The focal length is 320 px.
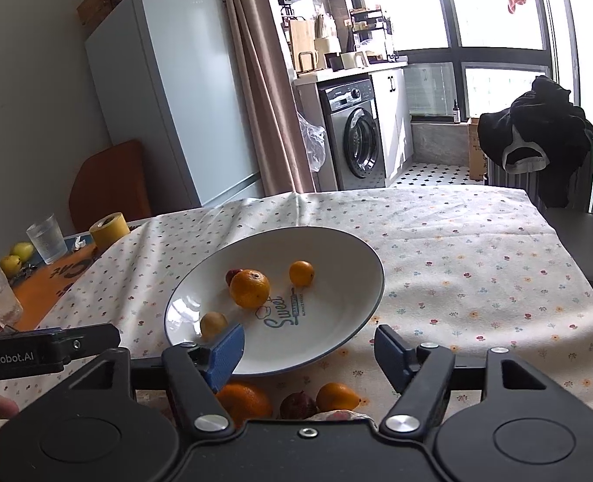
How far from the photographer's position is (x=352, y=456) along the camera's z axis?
1.85 inches

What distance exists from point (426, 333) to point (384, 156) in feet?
6.880

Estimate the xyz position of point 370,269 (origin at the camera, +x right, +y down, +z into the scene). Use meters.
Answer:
(0.067, 0.025, 0.287)

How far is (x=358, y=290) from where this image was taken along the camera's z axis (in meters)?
0.284

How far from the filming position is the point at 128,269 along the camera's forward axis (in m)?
0.469

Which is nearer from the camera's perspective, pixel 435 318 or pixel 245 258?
pixel 435 318

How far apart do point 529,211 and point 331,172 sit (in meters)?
1.373

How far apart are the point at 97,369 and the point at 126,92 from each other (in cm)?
125.1

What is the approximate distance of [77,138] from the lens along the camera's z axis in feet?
3.683

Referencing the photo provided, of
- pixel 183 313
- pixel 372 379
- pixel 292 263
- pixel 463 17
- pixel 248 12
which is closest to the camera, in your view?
pixel 372 379

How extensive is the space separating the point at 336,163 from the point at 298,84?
46.7cm

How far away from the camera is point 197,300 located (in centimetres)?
32.1

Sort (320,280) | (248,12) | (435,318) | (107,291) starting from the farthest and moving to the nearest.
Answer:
(248,12) → (107,291) → (320,280) → (435,318)

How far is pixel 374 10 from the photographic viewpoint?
7.064 ft

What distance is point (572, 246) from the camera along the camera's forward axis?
2.272 ft

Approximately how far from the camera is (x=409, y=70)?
2.412m

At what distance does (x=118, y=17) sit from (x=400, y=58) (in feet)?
7.280

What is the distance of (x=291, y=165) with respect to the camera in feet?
4.422

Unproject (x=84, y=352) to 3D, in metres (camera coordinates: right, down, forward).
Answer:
(-0.131, 0.067, 0.160)

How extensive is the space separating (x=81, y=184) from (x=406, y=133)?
2.346 m

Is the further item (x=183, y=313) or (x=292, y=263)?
(x=292, y=263)

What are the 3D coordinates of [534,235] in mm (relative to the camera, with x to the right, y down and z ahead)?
(286, -10, 316)

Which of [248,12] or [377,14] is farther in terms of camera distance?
[377,14]
